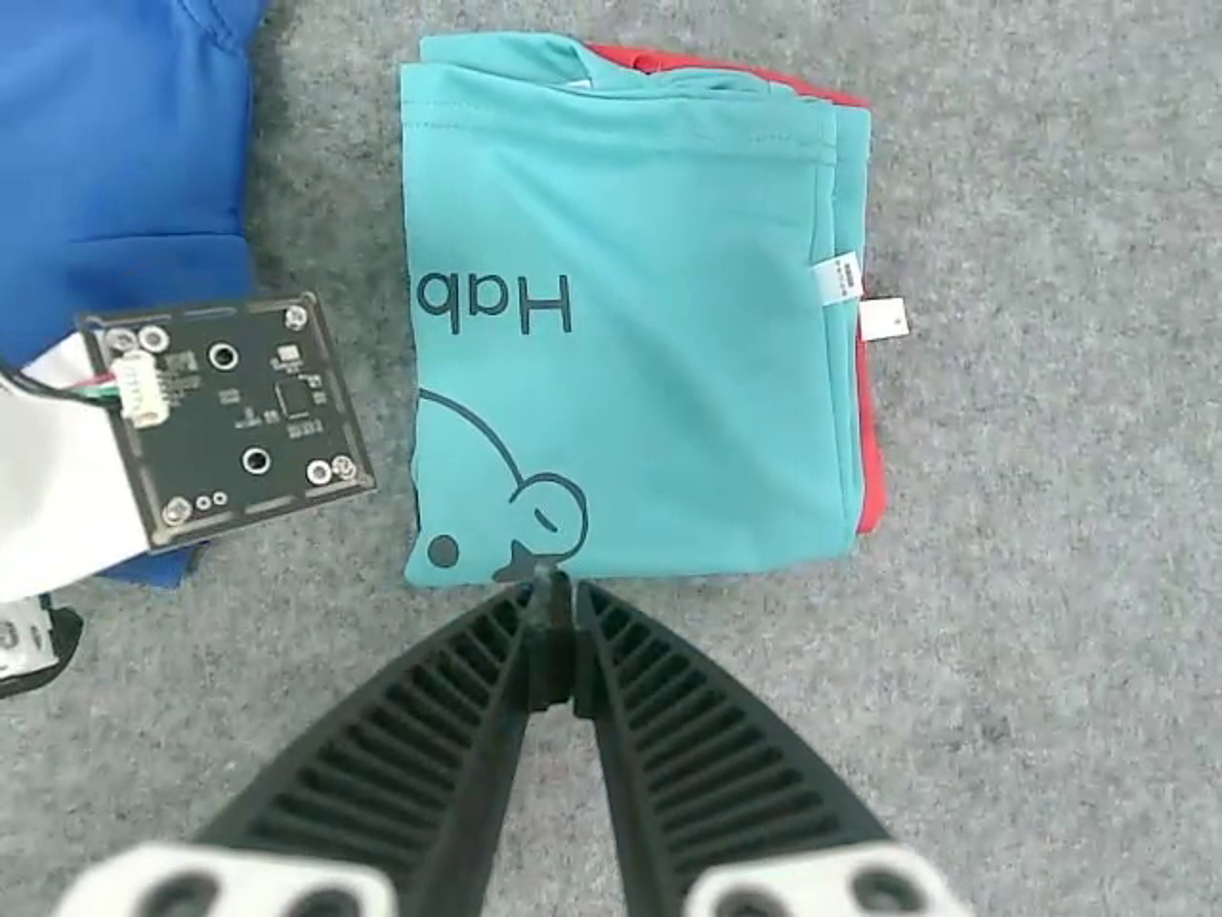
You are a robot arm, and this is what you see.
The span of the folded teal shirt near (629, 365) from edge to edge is 16.9 cm.
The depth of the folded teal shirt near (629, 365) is 27.5 cm.
